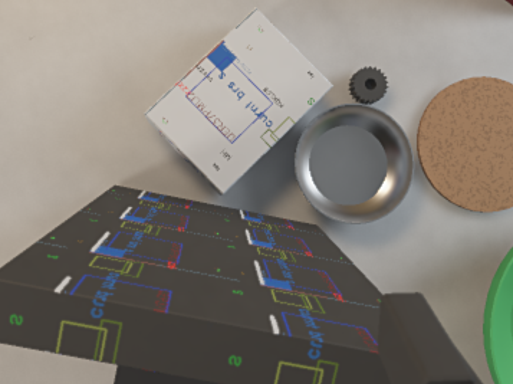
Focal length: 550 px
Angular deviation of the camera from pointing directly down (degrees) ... 7°
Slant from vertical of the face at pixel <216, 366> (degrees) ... 80°
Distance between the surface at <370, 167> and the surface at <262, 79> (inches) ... 4 inches
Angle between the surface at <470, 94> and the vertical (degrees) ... 90°
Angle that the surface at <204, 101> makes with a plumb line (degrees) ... 90°
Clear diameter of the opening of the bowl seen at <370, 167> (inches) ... 3 inches
